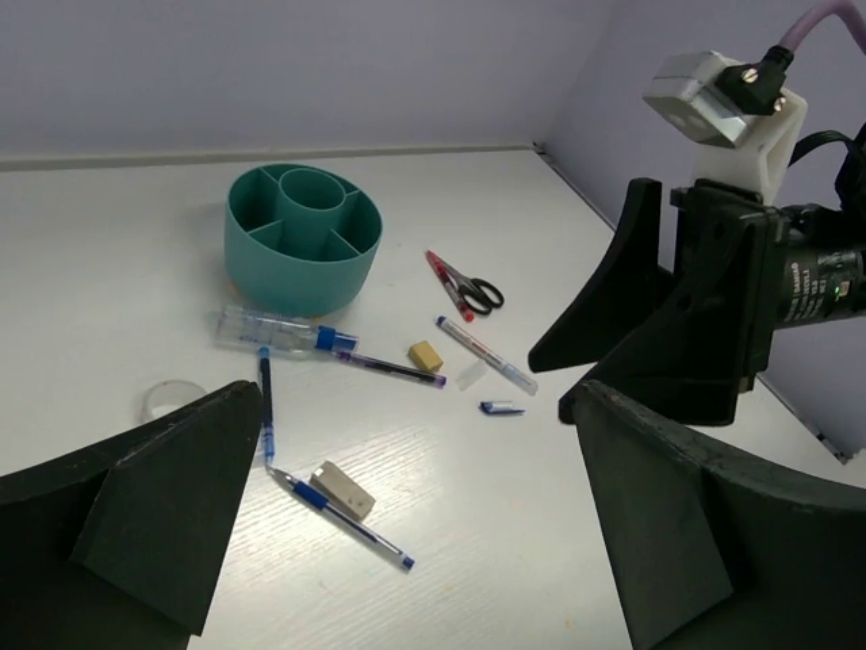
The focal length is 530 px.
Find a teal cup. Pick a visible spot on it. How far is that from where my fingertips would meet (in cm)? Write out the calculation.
Where the fingertips would meet: at (415, 390), depth ≈ 14.9 cm
Teal cup: at (301, 244), depth ≈ 49.9 cm
Ahead = object depth - fingertip depth = 49.9 - 14.9 = 35.0 cm
Right of the fingertips ≈ -12.2 cm
Down from the fingertips ≈ -9.9 cm
Total distance = √(ahead² + right² + down²) = √(35.0² + (-12.2)² + (-9.9)²) = 38.4 cm
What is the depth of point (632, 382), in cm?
25.0
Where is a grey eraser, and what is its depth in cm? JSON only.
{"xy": [341, 489], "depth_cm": 42.9}
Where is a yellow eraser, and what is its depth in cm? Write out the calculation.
Pixel: (426, 355)
Opposite edges: (414, 344), (436, 371)
Size in pixels = √((436 - 414)² + (371 - 344)²) = 35 px
Physical size ≈ 3.7 cm
Distance = focal length × physical size / size in pixels = 530 × 3.7 / 35 = 56.0 cm
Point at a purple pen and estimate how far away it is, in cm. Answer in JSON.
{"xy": [390, 370], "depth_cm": 53.0}
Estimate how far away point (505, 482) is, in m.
0.497
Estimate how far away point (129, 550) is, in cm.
8.8
